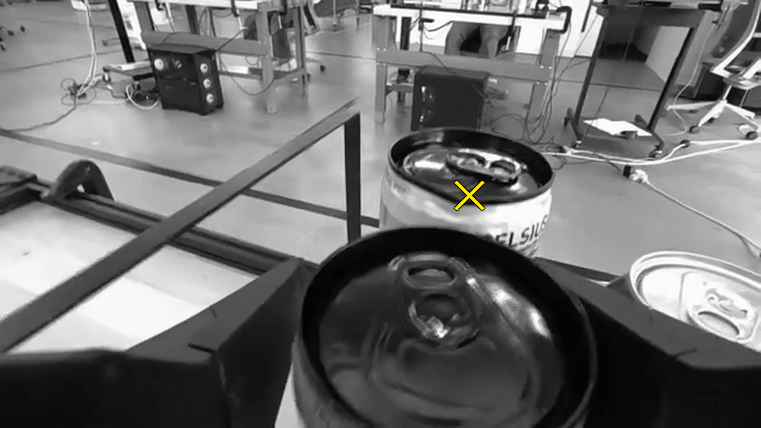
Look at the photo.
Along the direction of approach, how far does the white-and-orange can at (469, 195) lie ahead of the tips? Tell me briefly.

1.5 cm.

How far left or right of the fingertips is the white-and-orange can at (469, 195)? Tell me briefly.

Looks like 1.5 cm right.

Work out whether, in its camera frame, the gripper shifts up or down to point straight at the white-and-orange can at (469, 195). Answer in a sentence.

It has to go up to point at the white-and-orange can at (469, 195).

